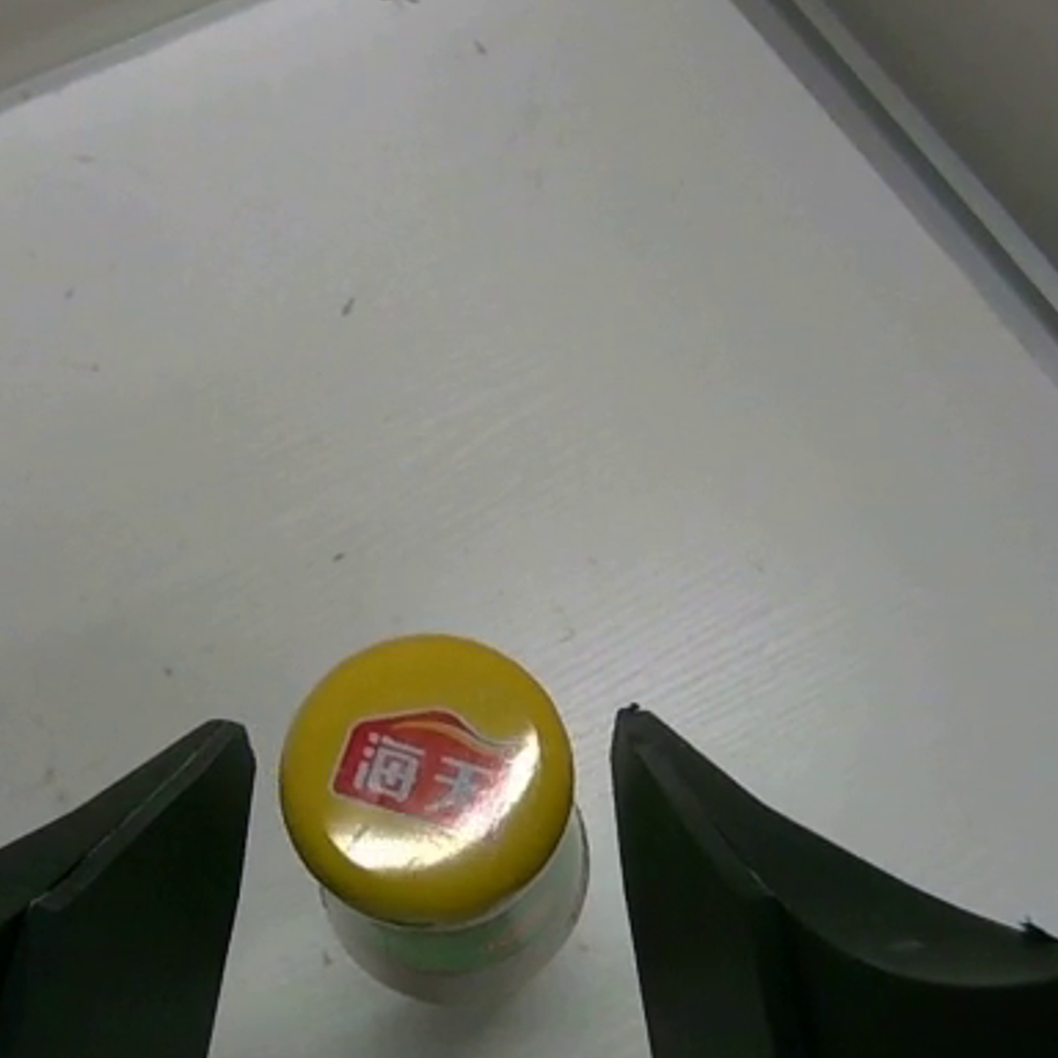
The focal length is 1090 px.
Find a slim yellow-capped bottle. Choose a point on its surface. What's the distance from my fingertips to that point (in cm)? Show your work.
Where the fingertips would meet: at (428, 742), depth ≈ 14.9 cm
Slim yellow-capped bottle: at (425, 778), depth ≈ 11.9 cm
Ahead = object depth - fingertip depth = 11.9 - 14.9 = -3.0 cm
Right of the fingertips ≈ 0.1 cm
Down from the fingertips ≈ 0.0 cm
Distance = √(ahead² + right² + down²) = √((-3.0)² + 0.1² + 0.0²) = 3.0 cm
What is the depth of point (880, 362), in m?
0.353
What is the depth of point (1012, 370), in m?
0.352
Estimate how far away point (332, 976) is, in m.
0.293
